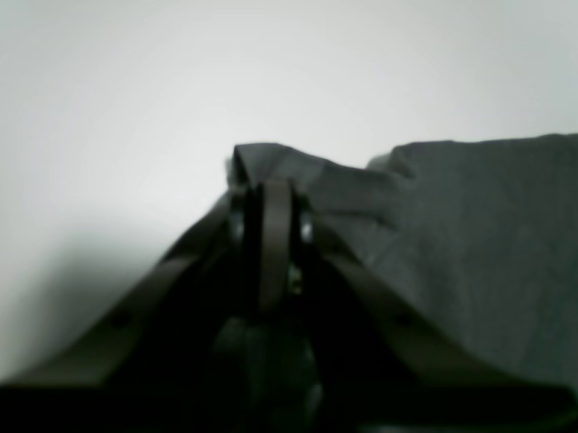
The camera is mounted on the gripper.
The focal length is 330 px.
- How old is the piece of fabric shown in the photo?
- Cannot tell from the photo.
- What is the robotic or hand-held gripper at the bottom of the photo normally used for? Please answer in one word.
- Grasping
- What's the distance from my viewpoint to the spot located at x=506, y=241, in metres?
- 0.167 meters
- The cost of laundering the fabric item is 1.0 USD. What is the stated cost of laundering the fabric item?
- The stated cost is 1.0 USD.
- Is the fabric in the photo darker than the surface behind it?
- Yes, the fabric is darker than the surface.
